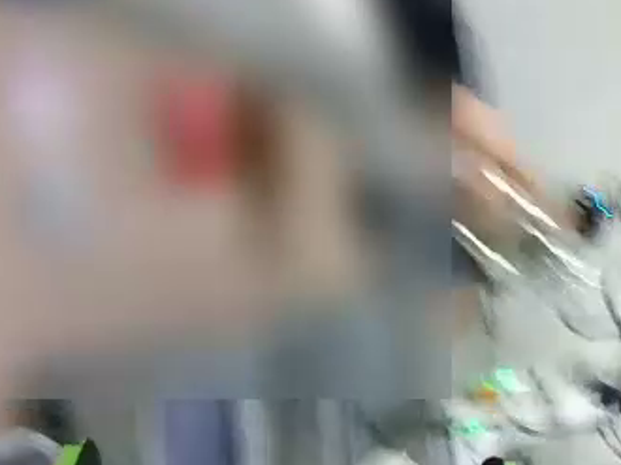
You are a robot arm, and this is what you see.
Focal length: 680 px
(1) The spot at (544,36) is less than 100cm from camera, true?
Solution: no
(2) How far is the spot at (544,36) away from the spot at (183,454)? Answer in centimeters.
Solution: Approximately 309.8cm.
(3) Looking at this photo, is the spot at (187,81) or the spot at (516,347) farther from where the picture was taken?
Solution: It would be the spot at (516,347).
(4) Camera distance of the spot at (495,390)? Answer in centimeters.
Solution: Roughly 240.0cm from the viewpoint.
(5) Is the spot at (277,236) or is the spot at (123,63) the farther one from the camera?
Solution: The farther one is the spot at (277,236).
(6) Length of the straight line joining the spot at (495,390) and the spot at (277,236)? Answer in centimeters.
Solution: Around 182.1cm.
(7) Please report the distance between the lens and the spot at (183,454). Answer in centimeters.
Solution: It's 56.7cm away.
